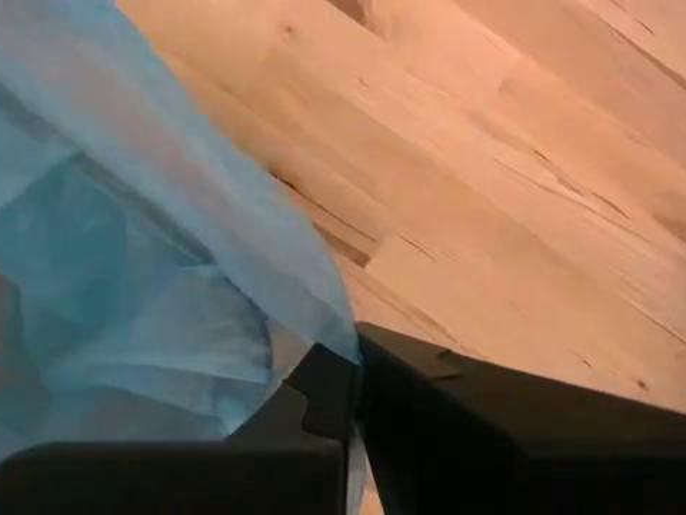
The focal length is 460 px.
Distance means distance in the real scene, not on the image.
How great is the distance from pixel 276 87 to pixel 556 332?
0.259 metres

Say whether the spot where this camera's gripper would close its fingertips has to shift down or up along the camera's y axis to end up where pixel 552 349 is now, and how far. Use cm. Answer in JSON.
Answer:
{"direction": "down", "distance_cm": 4.6}

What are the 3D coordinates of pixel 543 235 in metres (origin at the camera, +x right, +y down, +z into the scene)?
(0.136, -0.015, 0.328)

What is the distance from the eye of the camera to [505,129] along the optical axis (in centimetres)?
31.9

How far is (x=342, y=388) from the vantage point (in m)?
0.074

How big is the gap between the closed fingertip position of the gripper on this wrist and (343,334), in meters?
0.012

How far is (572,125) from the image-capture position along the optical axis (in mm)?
318

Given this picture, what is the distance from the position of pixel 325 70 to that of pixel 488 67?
0.108 metres

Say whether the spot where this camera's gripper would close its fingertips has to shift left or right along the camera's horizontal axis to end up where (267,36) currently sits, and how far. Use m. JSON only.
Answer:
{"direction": "left", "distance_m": 0.052}

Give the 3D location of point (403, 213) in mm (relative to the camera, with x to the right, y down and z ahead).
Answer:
(41, -30, 327)

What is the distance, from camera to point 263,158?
32.2 cm

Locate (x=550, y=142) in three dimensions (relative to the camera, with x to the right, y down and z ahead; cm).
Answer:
(13.7, -7.7, 32.0)

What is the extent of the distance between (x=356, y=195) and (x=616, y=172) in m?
0.172

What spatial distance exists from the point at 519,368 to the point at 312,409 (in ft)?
1.013

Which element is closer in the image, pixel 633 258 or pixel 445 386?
pixel 445 386

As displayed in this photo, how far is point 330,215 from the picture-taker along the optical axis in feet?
1.072

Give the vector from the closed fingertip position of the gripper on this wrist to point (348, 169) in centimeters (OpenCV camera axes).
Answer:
(0.2, -8.0, 21.3)

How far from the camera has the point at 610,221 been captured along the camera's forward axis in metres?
0.326

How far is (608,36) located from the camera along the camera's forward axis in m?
0.311

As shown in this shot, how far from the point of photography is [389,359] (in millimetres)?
81

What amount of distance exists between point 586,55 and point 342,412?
1.078 feet

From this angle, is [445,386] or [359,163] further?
[359,163]

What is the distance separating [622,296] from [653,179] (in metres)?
0.080

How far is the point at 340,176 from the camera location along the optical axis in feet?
1.061
